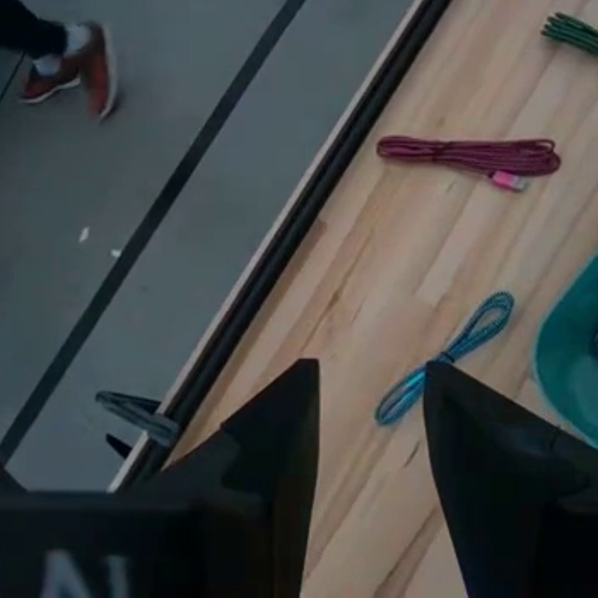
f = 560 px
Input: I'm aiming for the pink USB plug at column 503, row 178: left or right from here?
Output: right
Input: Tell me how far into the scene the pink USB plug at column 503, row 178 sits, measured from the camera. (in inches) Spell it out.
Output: twenty inches
